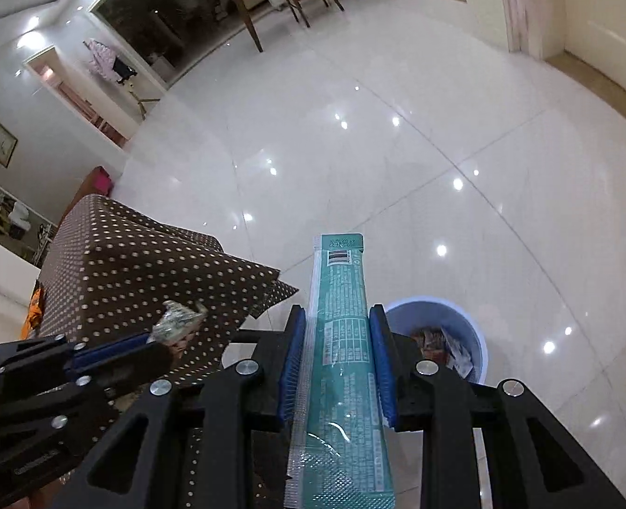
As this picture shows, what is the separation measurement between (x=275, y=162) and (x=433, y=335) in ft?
3.345

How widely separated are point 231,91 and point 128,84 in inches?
104.48

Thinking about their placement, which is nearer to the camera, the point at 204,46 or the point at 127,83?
the point at 127,83

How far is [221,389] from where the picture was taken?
0.263ft

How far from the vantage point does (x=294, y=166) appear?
120.6 centimetres

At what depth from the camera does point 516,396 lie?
0.204 feet

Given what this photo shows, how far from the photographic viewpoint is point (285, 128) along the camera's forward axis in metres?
1.375

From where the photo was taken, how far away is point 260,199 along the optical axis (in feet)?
4.009

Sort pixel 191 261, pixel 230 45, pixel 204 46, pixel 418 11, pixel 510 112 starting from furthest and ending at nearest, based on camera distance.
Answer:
pixel 204 46, pixel 230 45, pixel 418 11, pixel 510 112, pixel 191 261

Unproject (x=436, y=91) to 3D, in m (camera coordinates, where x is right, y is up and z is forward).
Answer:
(0.518, 0.697, 1.014)

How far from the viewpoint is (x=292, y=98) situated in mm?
1491

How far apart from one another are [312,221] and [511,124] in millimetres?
829

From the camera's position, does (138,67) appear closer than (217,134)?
No

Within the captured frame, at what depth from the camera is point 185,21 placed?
3463 mm

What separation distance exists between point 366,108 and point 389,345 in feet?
4.174

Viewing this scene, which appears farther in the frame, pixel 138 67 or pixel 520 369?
pixel 138 67

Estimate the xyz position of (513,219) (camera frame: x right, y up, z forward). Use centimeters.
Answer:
(57.5, 9.8, 68.7)

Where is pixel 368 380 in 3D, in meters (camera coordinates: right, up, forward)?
(0.018, -0.043, 0.091)

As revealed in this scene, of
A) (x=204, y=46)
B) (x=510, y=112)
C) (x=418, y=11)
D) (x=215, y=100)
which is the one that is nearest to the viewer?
(x=510, y=112)

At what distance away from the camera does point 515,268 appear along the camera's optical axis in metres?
0.640

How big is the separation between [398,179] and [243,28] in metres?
3.991

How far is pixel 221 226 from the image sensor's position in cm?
128.1

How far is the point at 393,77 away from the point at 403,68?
0.317 feet
